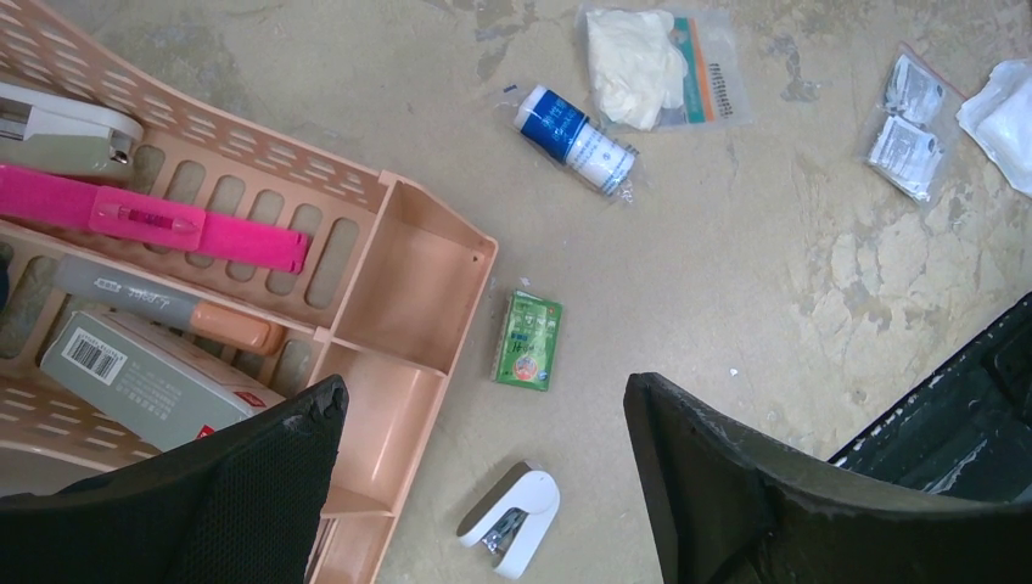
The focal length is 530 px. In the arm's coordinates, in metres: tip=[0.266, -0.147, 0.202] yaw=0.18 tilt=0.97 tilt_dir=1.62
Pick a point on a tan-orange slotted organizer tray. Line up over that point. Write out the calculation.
Tan-orange slotted organizer tray: at (377, 329)
Going straight down, the gripper lands at: (455, 374)
Offset right in the picture ≈ -0.049 m
Offset up in the picture ≈ 0.028 m
Picture right, in the arm's axes = (cos(yaw), sin(yaw)) = (cos(0.18), sin(0.18)) = (0.984, 0.179)
Picture up, in the arm's axes = (-sin(yaw), cos(yaw)) = (-0.179, 0.984)
Move = offset right × picture right + offset up × picture up = -0.049 × (0.984, 0.179) + 0.028 × (-0.179, 0.984) = (-0.053, 0.019) m
New position = tip + move = (0.266, -0.147) + (-0.053, 0.019) = (0.213, -0.128) m
Distance to move = √((-0.053)² + 0.019²) = 0.056 m
Lined up before the move (within 0.02 m)? 0.056 ≥ 0.02, so no
